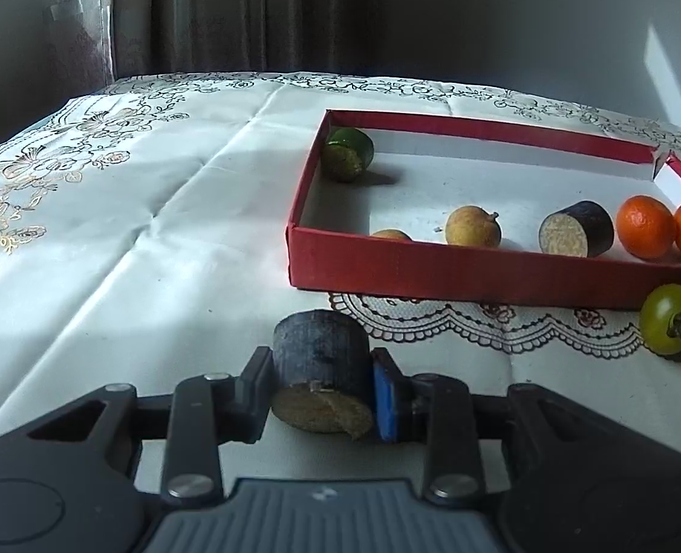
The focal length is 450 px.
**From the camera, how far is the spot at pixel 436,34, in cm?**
It's 112.1 cm away.

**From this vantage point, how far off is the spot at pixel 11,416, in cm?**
That's 14.0 cm.

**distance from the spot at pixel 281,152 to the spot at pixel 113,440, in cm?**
It comes to 31.0 cm.

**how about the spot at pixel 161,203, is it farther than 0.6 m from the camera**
no

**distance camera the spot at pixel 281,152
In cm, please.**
35.3 cm or so.

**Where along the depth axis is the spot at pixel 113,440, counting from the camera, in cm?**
Maybe 7.2 cm.

